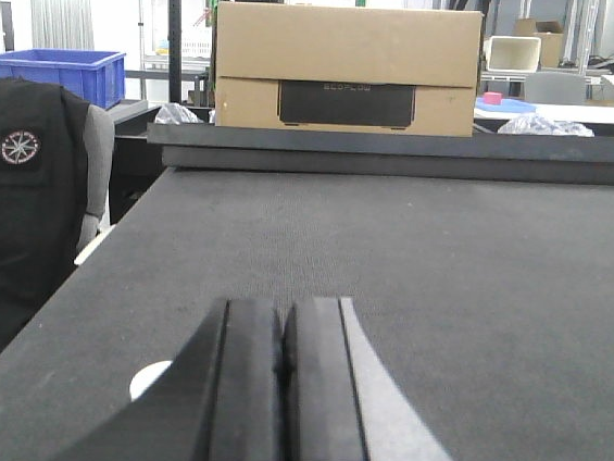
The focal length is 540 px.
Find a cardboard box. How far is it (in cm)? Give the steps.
Position in the image: (347, 62)
Endpoints: (215, 64), (477, 74)
Span in the image = √((477 - 215)² + (74 - 64)²) = 262 px
True span ≈ 47.0 cm
Distance = focal length · true span / span in the image = 540 · 47.0 / 262 = 96.9 cm
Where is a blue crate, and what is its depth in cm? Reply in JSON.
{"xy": [57, 70], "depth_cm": 150.4}
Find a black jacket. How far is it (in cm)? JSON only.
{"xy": [9, 215], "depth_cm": 104.5}
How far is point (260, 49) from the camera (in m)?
0.95
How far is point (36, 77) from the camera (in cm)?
151.1
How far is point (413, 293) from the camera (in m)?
0.52
